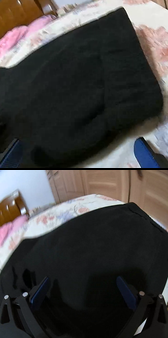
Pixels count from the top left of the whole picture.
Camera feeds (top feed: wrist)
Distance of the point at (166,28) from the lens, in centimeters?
19.6 cm.
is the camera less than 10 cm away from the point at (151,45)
No
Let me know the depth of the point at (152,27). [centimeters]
Looks like 21.2 cm.
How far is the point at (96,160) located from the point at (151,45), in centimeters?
It comes to 16.6 cm.
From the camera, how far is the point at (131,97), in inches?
4.2 in from the camera.
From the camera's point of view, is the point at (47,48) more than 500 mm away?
No
